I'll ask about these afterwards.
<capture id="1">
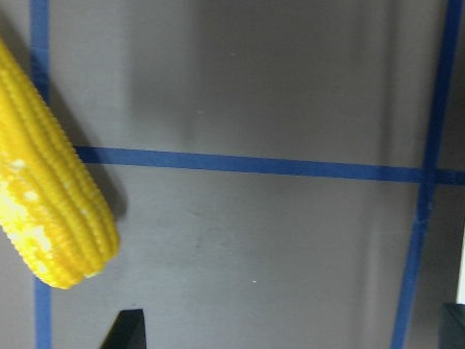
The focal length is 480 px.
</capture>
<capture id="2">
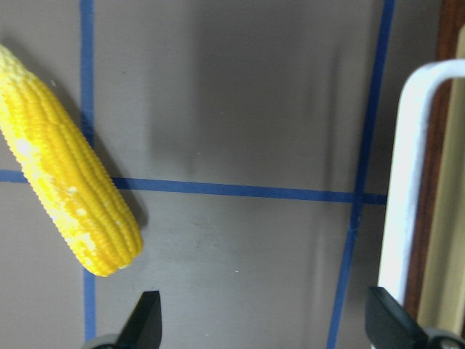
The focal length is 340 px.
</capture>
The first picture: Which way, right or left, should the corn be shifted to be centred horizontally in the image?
right
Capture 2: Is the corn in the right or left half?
left
